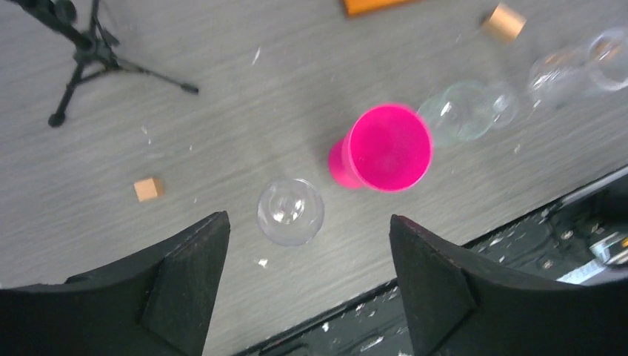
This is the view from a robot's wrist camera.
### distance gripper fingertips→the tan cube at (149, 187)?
0.337 meters

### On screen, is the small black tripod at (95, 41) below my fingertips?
No

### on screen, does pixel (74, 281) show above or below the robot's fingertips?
Below

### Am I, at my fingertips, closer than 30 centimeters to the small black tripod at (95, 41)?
No

